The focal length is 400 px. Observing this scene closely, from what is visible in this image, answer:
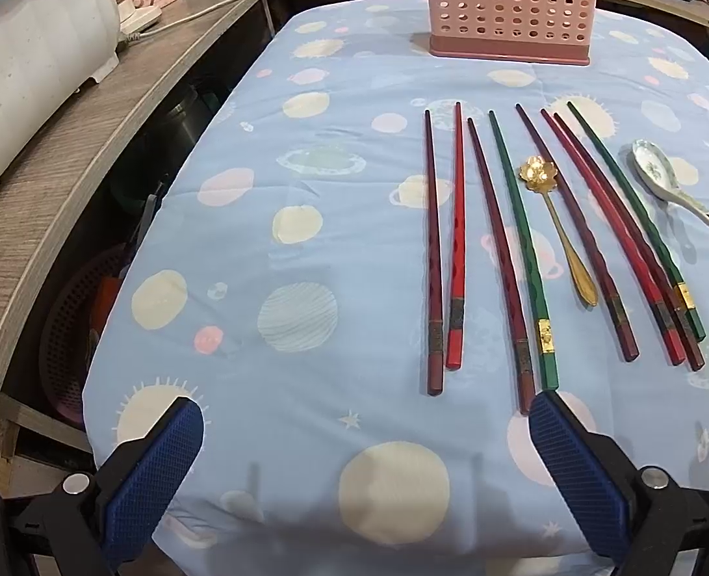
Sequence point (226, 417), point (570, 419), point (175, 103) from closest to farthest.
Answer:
point (570, 419)
point (226, 417)
point (175, 103)

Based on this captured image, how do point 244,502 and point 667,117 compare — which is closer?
point 244,502

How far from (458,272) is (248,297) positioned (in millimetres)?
128

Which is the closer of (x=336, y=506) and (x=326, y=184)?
(x=336, y=506)

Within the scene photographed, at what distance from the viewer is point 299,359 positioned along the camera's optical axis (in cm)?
21.5

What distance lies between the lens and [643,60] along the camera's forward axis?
13.51 inches

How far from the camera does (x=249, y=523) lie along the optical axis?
0.175 meters

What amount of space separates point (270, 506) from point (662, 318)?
0.790ft

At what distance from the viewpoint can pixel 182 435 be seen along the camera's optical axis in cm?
9.5

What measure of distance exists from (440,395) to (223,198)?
8.55 inches

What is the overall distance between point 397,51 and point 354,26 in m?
0.116

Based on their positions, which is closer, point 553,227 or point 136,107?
point 553,227

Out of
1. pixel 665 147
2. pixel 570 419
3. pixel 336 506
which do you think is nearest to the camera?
pixel 570 419

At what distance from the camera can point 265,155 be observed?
1.040 feet

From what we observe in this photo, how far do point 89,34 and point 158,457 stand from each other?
1.483ft

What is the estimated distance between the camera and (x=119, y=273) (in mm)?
534

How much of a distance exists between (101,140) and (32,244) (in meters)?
0.109

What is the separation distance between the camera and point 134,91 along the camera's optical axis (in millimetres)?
312

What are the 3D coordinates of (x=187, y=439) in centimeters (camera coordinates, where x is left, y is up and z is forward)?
(4.6, -4.2, 9.8)

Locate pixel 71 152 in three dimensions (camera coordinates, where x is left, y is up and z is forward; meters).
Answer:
(0.248, 0.116, 0.271)

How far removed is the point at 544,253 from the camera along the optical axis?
0.741 ft

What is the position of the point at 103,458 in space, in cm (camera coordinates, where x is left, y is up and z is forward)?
(15.8, -10.8, 19.8)

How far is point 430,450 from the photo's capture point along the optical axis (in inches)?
7.04
